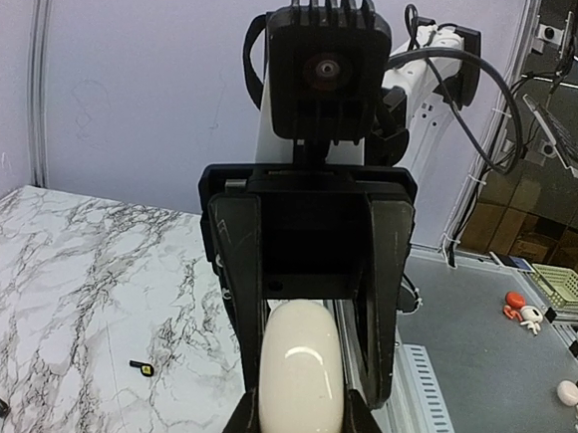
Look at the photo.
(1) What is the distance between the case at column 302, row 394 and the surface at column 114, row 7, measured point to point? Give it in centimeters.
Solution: approx. 76.3 cm
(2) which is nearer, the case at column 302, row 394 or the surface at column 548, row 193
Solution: the case at column 302, row 394
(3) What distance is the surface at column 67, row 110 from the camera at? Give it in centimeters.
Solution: approx. 63.7 cm
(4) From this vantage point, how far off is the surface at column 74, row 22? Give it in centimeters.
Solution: approx. 54.9 cm
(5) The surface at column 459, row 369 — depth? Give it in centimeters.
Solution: approx. 41.6 cm
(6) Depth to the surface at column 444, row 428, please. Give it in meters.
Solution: approx. 0.321 m
